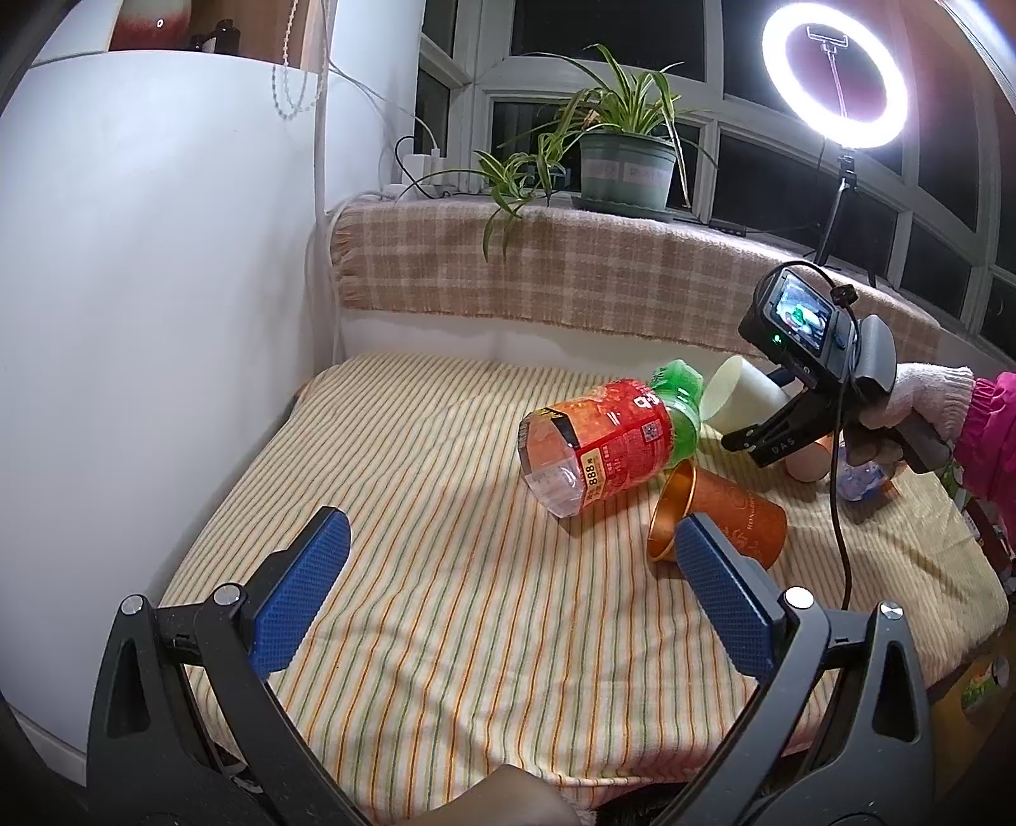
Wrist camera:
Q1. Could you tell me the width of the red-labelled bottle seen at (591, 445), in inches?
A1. Probably around 3.0 inches.

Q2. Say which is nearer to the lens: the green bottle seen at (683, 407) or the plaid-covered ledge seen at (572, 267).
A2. Going with the green bottle.

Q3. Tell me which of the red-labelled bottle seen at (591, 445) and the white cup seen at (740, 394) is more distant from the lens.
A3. It would be the white cup.

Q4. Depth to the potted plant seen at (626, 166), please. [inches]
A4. Roughly 16.8 inches from the viewpoint.

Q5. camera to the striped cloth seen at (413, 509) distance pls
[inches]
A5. About 10.9 inches from the camera.

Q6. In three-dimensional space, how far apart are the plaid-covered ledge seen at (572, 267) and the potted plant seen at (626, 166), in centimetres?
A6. 17.9 centimetres or so.

